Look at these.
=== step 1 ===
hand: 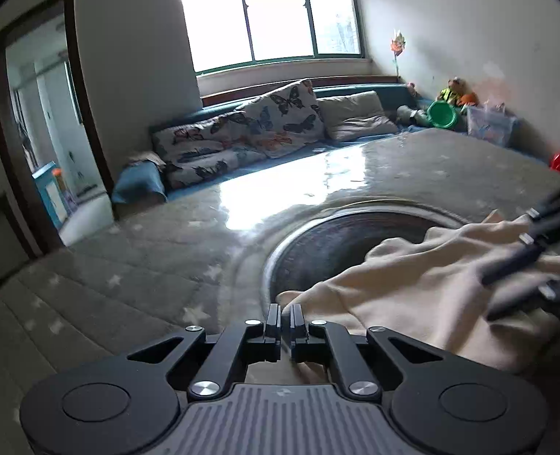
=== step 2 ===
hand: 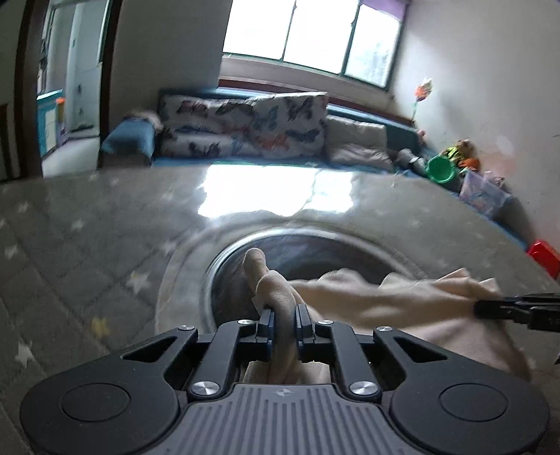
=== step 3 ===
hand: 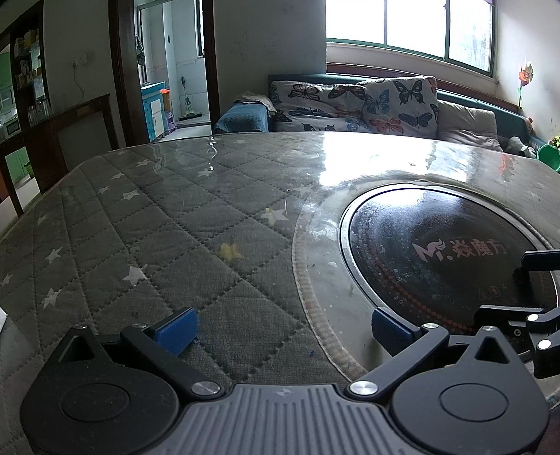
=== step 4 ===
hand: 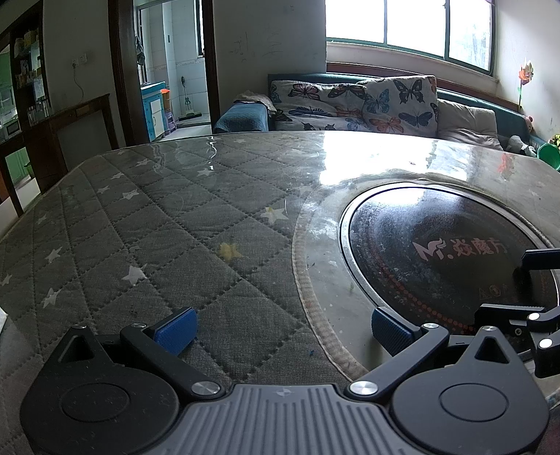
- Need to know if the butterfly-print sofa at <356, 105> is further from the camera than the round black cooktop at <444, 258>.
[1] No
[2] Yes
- [2]
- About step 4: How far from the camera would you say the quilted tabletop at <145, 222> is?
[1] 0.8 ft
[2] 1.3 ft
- [1]
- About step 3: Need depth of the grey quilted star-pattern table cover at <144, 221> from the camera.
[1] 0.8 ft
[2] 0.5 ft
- [1]
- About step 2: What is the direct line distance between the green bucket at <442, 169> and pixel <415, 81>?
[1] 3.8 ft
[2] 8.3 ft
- [1]
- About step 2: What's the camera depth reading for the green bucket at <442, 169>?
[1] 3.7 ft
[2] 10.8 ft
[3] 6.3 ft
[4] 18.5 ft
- [3]
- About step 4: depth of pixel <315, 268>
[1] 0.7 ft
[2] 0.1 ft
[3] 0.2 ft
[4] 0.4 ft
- [1]
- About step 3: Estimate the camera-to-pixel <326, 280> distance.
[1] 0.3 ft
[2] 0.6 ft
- [2]
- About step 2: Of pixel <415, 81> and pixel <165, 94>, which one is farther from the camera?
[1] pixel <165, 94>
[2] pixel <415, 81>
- [2]
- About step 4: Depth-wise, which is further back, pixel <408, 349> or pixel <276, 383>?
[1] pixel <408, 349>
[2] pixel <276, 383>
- [2]
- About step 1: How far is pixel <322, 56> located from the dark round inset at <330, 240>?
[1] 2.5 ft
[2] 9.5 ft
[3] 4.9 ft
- [2]
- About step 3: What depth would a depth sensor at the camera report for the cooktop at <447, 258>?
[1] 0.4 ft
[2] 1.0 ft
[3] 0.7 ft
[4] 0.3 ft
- [3]
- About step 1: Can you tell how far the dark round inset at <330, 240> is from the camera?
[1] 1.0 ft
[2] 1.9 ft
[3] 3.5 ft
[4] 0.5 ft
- [1]
